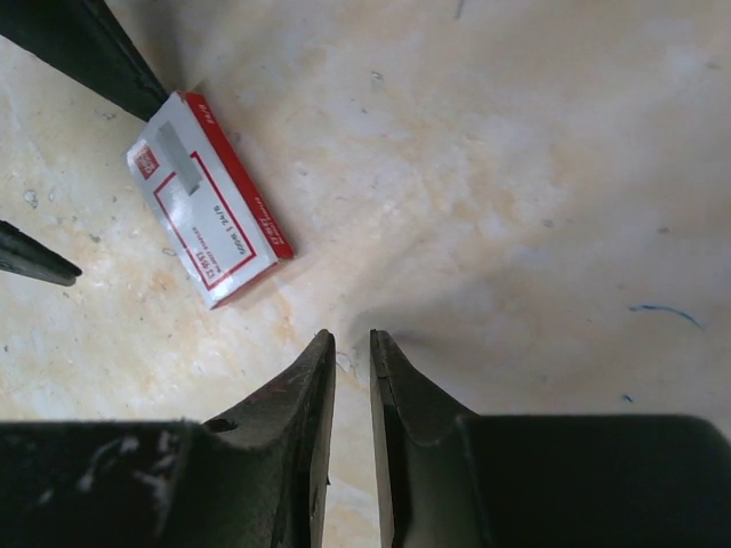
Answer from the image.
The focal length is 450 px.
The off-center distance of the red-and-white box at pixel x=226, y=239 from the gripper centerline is 4.4 cm to the left.
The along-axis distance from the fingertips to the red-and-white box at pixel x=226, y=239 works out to 3.0 cm.
